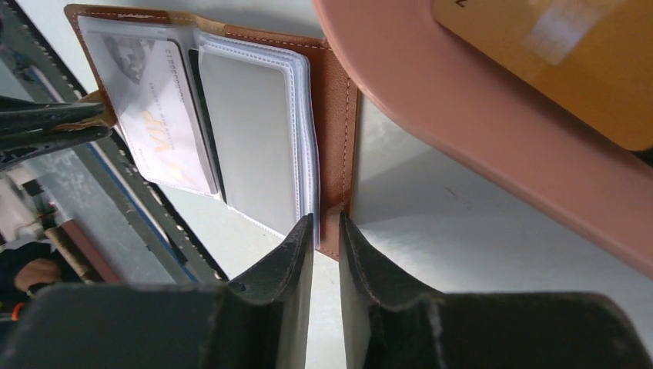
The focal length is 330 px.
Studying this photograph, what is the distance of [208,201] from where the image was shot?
233 millimetres

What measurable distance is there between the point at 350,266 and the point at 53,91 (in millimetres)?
362

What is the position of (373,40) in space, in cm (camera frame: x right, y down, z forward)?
(0.9, -2.8, 6.5)

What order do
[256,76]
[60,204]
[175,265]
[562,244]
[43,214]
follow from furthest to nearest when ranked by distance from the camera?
[43,214], [60,204], [175,265], [256,76], [562,244]

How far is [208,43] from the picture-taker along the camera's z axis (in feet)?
0.438

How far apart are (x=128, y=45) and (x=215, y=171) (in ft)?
0.230

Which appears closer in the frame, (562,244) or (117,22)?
(562,244)

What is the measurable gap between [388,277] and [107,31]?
0.164 metres

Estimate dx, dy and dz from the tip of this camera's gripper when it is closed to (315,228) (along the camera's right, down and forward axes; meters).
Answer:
(-0.005, 0.004, 0.005)

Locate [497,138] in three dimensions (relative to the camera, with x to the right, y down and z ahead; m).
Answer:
(0.030, -0.008, 0.060)

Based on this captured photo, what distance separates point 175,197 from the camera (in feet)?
0.869

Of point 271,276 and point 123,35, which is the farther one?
point 123,35

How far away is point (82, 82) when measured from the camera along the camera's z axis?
262 mm

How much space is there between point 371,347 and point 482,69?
0.065m

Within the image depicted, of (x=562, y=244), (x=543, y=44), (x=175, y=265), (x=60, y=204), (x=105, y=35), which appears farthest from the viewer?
(x=60, y=204)

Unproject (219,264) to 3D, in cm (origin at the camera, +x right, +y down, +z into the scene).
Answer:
(-9.3, 6.7, 28.1)

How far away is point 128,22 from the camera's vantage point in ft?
0.475

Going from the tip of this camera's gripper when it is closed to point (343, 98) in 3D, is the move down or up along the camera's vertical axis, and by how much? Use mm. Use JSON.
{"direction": "up", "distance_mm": 47}

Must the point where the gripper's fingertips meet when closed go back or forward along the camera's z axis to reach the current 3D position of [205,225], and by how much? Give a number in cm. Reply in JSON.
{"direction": "forward", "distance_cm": 10.7}

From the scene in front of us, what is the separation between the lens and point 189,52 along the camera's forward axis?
5.57 inches

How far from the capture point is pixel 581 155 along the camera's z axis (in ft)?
0.204

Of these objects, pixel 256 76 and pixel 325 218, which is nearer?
pixel 256 76

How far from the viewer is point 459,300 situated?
32 mm

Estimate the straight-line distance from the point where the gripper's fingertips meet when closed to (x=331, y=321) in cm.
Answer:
9.5

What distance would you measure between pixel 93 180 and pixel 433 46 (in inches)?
16.51

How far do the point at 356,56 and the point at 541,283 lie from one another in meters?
0.100

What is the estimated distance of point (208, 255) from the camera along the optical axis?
288mm
